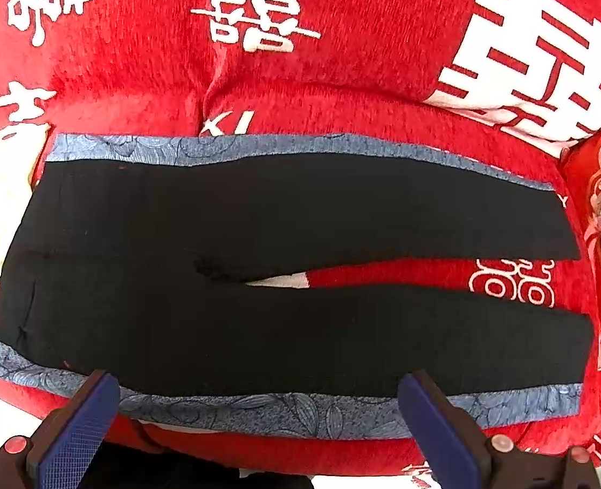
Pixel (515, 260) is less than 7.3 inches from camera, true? no
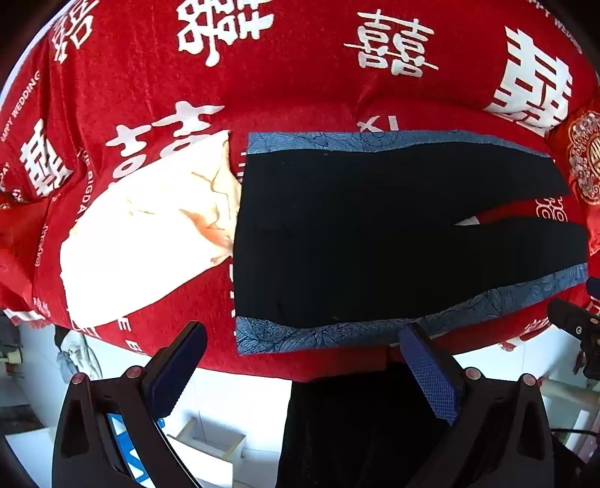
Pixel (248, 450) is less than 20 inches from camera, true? no
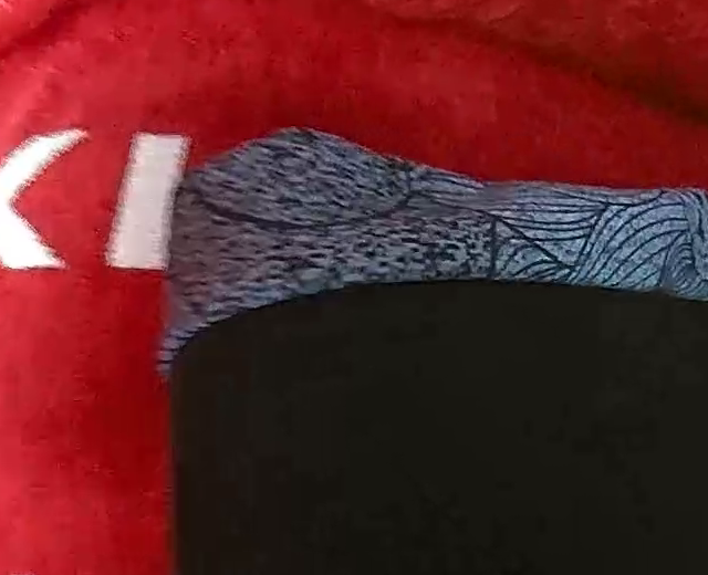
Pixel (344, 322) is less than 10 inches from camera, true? yes
